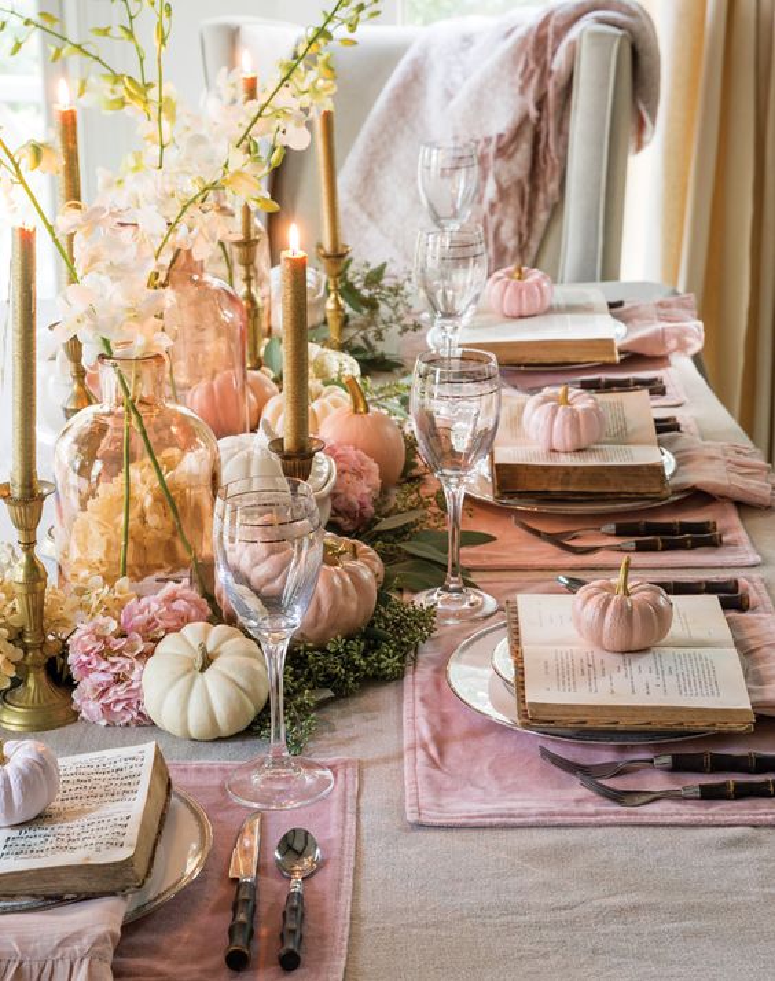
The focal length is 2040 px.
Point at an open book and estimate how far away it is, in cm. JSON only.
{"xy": [625, 679], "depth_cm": 153.2}
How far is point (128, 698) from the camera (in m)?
1.555
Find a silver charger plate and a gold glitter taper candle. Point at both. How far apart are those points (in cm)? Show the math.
Silver charger plate: at (502, 702), depth ≈ 156.1 cm
Gold glitter taper candle: at (22, 364), depth ≈ 152.8 cm
Gap in the image plane ≈ 44.2 cm
Depth gap = 156.1 - 152.8 = 3.3 cm
Distance = sqrt(gap in the image plane^2 + depth gap^2) = sqrt(44.2^2 + 3.3^2) = 44.3 cm
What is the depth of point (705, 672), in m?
1.542
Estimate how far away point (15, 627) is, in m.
1.582
